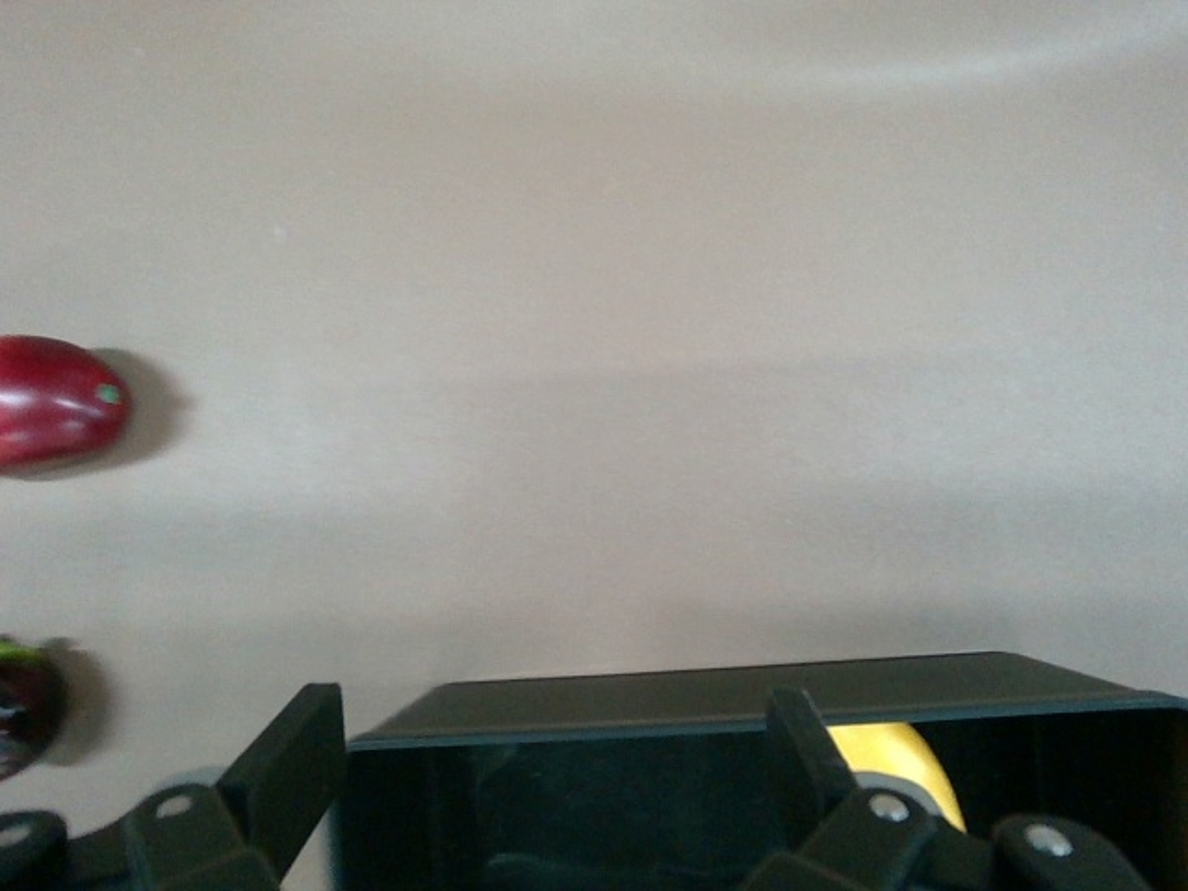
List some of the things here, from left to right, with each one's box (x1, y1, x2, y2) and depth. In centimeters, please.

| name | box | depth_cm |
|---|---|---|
| red apple | [0, 336, 132, 470] | 33.1 |
| black box | [332, 653, 1188, 891] | 35.8 |
| yellow object | [828, 724, 965, 832] | 31.2 |

